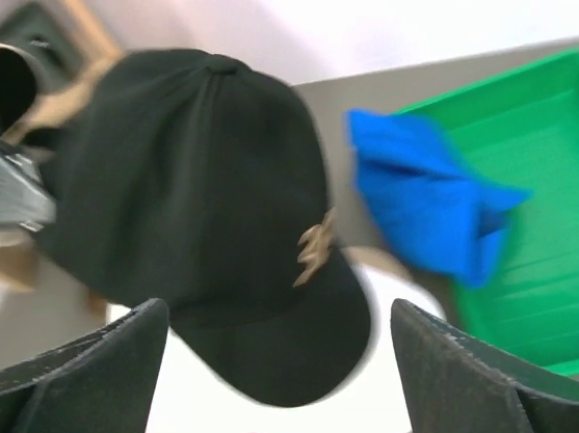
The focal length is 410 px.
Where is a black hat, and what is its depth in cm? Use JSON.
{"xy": [195, 197], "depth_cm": 21.0}
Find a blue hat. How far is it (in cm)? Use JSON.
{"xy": [424, 192], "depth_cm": 40.2}
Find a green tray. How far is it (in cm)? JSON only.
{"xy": [554, 208], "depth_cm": 47.0}
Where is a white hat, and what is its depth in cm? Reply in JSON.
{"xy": [372, 410], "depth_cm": 31.6}
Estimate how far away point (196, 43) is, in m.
0.706
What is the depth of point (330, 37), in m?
0.654
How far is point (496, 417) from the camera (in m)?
0.076
